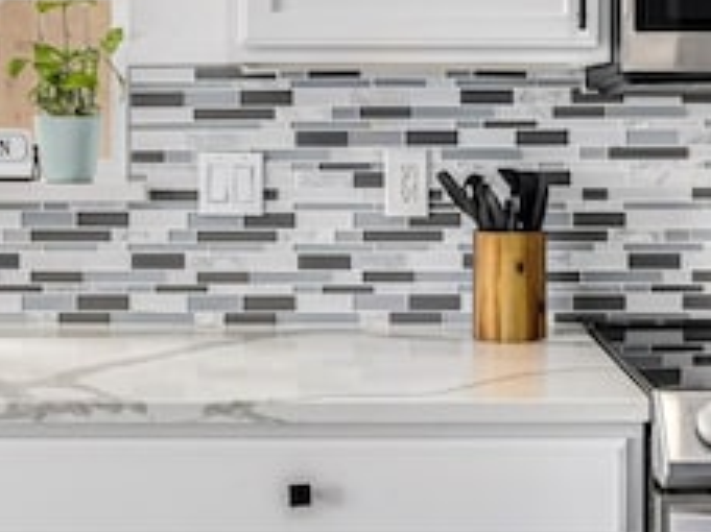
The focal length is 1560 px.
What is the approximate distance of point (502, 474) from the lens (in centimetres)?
206

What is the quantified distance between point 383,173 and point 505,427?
764mm

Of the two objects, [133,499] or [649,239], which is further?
[649,239]

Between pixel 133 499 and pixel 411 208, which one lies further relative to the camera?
pixel 411 208

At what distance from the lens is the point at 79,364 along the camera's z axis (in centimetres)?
234

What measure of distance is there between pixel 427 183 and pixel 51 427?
88 centimetres

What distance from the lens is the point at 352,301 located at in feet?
8.96

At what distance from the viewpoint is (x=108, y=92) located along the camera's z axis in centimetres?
284

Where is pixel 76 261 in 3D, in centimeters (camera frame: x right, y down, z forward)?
(-49, -1, 274)

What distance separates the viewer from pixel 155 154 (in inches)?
107

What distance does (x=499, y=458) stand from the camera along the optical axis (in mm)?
2059

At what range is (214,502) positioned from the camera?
208cm

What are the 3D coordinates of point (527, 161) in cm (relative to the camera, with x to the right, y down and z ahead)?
(30, -18, 270)

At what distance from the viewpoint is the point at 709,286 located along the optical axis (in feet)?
8.93

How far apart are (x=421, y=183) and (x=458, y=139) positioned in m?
0.10

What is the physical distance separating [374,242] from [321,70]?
12.4 inches

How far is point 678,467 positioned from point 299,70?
1030mm

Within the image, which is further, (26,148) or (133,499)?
(26,148)

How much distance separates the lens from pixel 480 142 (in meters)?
2.70

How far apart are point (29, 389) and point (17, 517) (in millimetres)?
171

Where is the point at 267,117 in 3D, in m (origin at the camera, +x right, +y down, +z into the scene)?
(-0.15, -0.26, 2.71)
